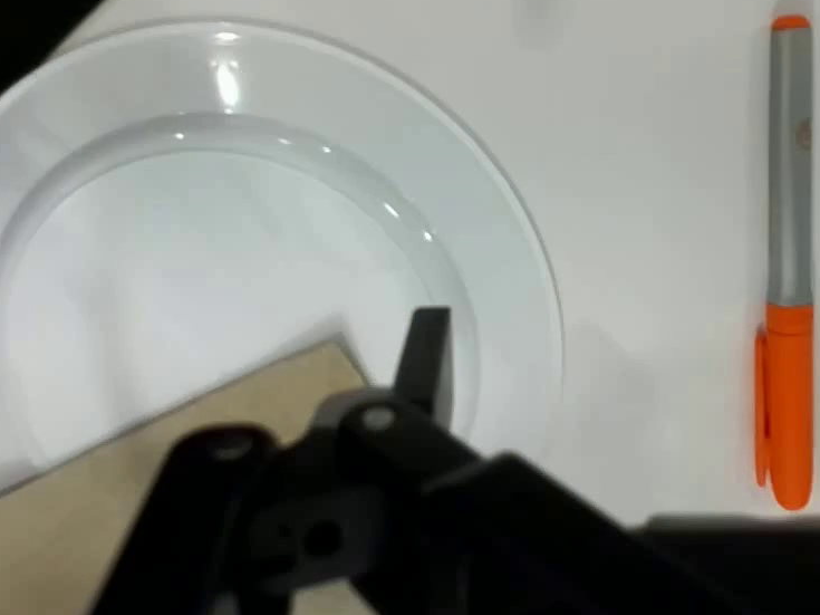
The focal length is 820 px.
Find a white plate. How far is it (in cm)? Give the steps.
Pixel: (214, 195)
Endpoints: (227, 24), (239, 374)
Apparent size = √((239 - 227)² + (374 - 24)²) = 350 px
True size ≈ 9.3 cm
Distance = focal length × true size / apparent size = 820 × 9.3 / 350 = 21.8 cm
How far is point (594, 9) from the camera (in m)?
0.199
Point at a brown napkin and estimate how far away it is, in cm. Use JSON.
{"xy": [6, 567], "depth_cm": 24.2}
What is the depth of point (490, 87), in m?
0.204
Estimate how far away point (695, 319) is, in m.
0.219
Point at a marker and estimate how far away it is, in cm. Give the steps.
Pixel: (784, 333)
Endpoints: (783, 16), (783, 507)
Apparent size = 507 - 16 = 491 px
True size ≈ 12.7 cm
Distance = focal length × true size / apparent size = 820 × 12.7 / 491 = 21.2 cm
